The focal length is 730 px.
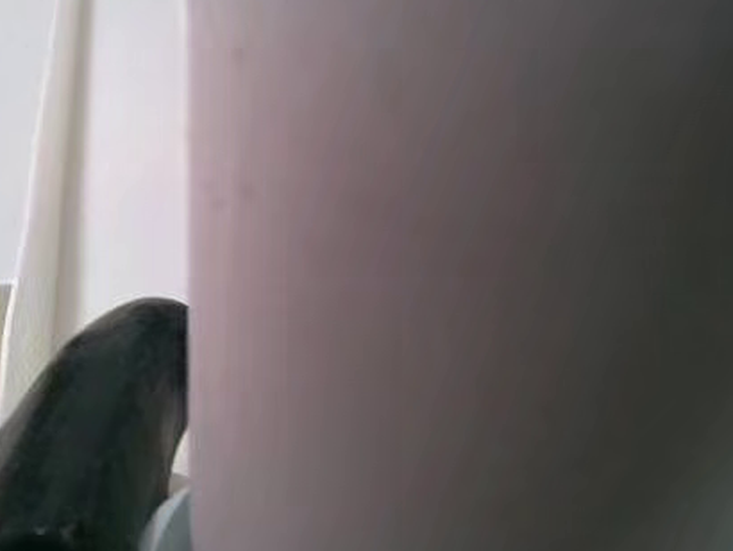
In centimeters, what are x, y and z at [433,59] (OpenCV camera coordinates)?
(0.4, -1.4, 4.7)

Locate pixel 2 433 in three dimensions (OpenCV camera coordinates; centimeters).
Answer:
(-3.3, 1.4, 6.3)

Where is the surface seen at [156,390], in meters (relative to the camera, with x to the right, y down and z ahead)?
(-0.021, 0.012, 0.071)

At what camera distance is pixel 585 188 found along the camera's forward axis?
49 mm

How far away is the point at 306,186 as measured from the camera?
0.06m

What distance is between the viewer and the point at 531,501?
0.06 m

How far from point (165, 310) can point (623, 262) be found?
0.177 feet

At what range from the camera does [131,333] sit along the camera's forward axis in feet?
0.25

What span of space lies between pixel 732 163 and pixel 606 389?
1.8 centimetres

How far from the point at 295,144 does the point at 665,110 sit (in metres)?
0.03

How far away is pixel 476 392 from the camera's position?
0.182ft

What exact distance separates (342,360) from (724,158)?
0.03 metres

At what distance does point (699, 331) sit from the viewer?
0.177 feet

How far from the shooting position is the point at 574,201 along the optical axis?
0.05 meters

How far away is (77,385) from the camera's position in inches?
2.64

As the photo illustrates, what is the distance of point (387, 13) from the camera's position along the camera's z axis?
0.05 m
